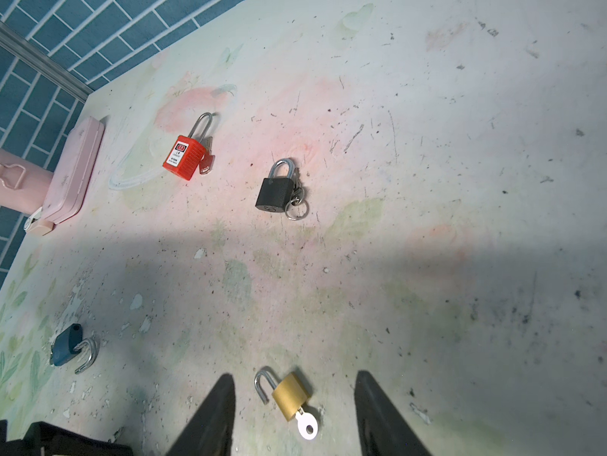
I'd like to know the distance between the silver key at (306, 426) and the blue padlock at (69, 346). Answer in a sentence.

My estimate is 316 mm.

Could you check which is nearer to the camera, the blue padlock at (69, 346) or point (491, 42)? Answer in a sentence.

Point (491, 42) is closer to the camera.

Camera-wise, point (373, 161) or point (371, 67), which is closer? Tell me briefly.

Should be point (373, 161).

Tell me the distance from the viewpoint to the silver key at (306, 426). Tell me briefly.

Looks like 164 mm.

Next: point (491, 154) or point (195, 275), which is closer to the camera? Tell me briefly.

Point (491, 154).

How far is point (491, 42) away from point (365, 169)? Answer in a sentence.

That's roughly 126 mm.

